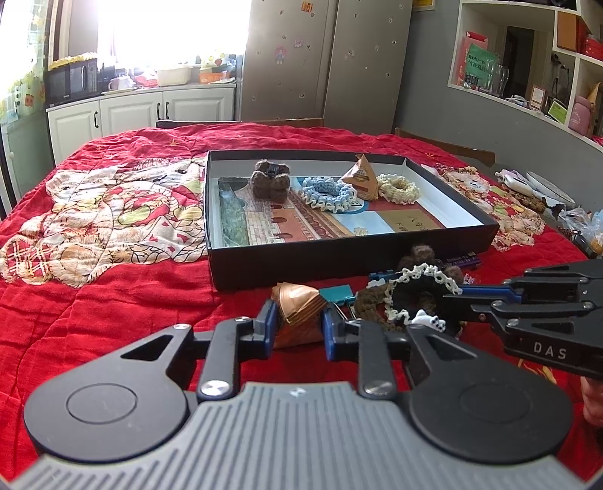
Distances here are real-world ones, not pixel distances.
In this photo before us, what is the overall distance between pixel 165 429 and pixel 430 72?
171.2 cm

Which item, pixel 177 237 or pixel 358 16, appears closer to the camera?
pixel 177 237

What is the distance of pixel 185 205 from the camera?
0.303m

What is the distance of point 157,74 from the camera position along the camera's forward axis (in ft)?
4.598

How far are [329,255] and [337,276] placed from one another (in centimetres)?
2.6

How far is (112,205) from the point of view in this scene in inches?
11.34

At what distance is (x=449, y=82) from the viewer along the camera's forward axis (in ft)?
3.700

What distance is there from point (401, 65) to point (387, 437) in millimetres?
1775

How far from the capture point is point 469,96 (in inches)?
40.74

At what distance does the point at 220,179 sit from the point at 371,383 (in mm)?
323

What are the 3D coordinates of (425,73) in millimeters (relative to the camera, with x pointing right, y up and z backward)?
(718, 943, -1273)

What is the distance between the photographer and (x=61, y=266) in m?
0.190

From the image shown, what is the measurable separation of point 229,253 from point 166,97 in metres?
1.703

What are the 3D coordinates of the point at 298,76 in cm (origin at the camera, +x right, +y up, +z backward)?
(-0.1, 83.5, -126.3)

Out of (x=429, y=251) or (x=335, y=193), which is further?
(x=335, y=193)

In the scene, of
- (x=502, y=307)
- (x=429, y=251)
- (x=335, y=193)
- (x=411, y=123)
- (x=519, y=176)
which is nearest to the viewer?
(x=502, y=307)

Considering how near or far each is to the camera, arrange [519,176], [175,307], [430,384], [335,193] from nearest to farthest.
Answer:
[430,384] < [175,307] < [335,193] < [519,176]

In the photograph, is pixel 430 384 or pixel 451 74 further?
pixel 451 74

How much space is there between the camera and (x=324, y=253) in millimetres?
209

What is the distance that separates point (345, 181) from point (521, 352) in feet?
0.936

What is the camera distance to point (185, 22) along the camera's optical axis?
148.6cm

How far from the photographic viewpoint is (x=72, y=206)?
0.268 metres

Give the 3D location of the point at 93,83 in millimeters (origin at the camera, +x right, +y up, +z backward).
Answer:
(-1290, 981, -1203)
